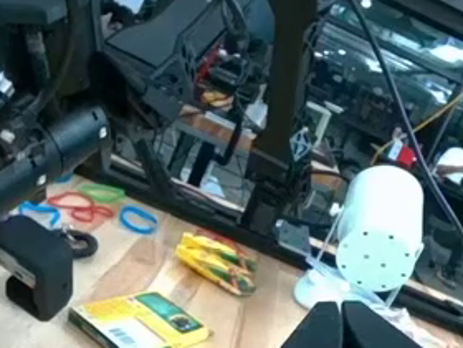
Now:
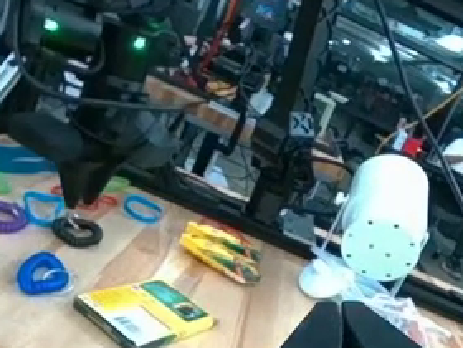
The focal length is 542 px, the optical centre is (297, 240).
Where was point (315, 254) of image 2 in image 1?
[310, 265]
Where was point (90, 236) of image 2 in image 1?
[85, 247]
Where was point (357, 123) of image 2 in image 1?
[353, 132]
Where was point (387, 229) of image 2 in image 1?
[382, 240]
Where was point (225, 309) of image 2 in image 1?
[221, 320]
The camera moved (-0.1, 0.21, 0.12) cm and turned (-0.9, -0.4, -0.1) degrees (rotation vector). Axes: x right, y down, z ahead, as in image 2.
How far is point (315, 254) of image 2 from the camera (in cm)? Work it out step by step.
Same point in image 1: (310, 265)
Lens distortion: small
With the camera's turn undone = (310, 265) rotated by (0.9, 0.4, 0.1) degrees = (314, 257)
Disparity in y = 257 - 254 = 3 px, too small to triangulate
Estimated depth: about 75.6 cm
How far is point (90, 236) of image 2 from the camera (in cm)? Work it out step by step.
Same point in image 1: (85, 247)
Lens distortion: small
With the camera's turn undone = (85, 247) rotated by (0.9, 0.4, 0.1) degrees = (89, 238)
Disparity in y = 238 - 236 = 2 px, too small to triangulate
Estimated depth: about 53.8 cm
